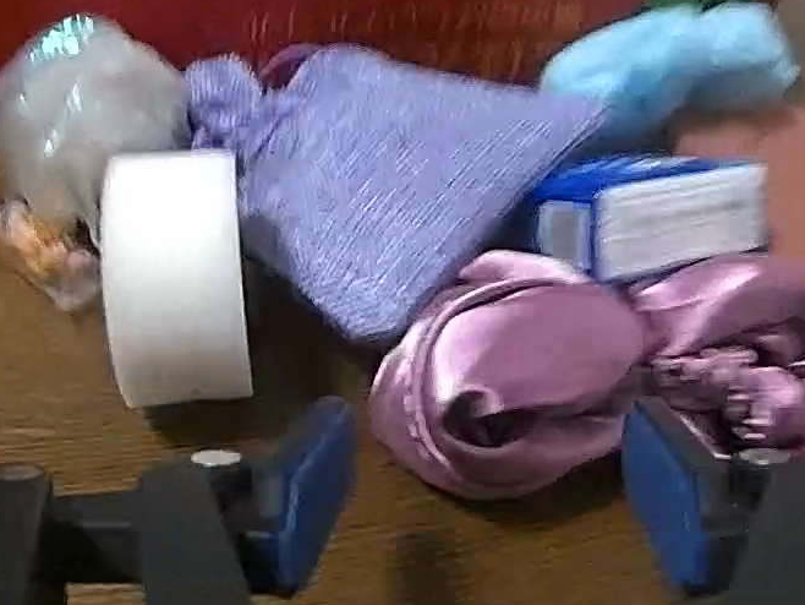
In normalised coordinates running from -1 at the left edge to +1 at the right edge, is the white foam roll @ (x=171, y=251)'s horizontal coordinate positive or negative?
1: positive
2: negative
Answer: 2
Which way would a fan aimed from the white foam roll at the purple satin scrunchie push the air, left or right as seen by the camera?
1: left
2: right
Answer: 2
